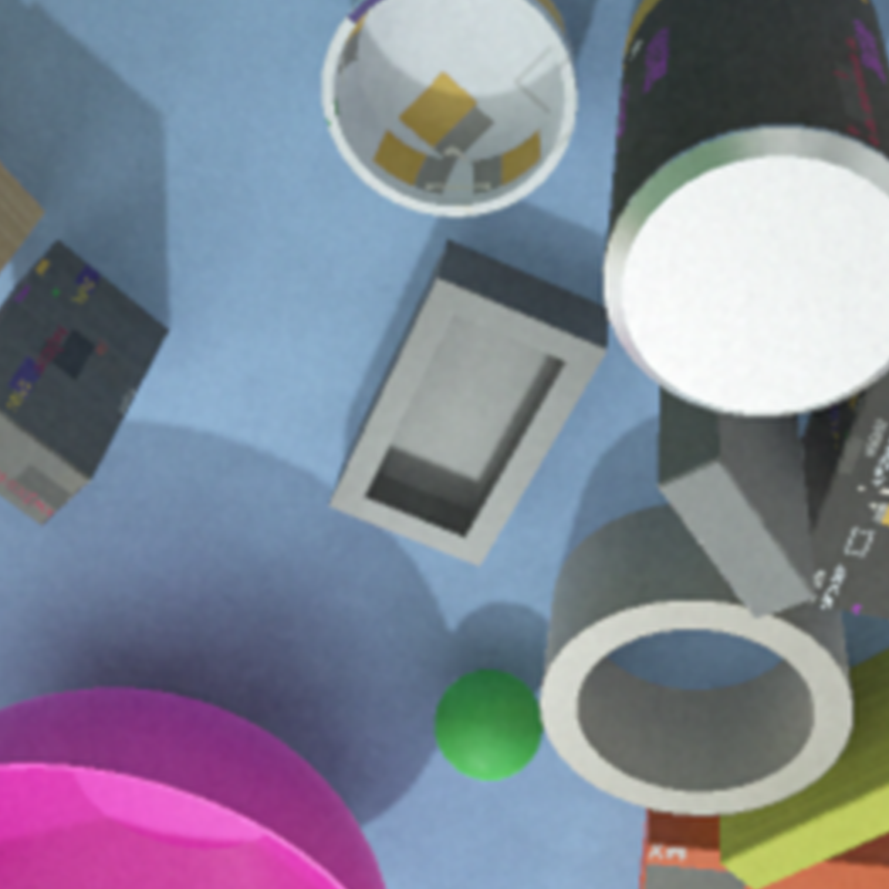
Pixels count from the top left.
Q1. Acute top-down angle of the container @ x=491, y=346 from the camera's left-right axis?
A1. 68°.

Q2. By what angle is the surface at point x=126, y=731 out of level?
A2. 75°.

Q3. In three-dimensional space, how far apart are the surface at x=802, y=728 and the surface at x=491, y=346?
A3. 0.164 m.

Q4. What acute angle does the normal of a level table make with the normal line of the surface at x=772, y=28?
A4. 90°.

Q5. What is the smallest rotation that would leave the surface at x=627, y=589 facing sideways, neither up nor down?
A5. 0°.

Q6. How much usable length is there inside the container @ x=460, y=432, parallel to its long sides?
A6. 0.076 m.

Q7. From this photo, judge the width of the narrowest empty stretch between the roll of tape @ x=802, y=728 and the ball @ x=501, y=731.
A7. 0.013 m.

